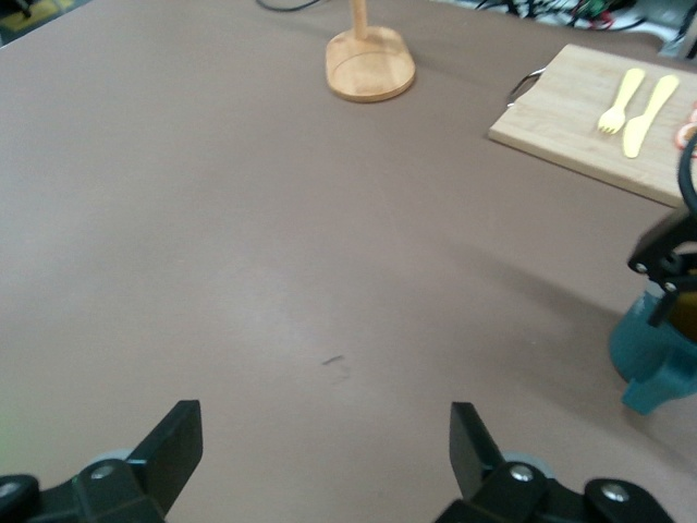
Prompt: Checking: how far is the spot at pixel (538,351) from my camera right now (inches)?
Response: That's 15.1 in.

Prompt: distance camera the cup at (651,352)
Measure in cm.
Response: Estimated at 31.1 cm.

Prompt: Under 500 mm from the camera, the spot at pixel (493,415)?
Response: Yes.

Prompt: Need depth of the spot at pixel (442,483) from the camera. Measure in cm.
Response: Maybe 33.0 cm.

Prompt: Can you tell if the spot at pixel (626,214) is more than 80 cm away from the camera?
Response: No.

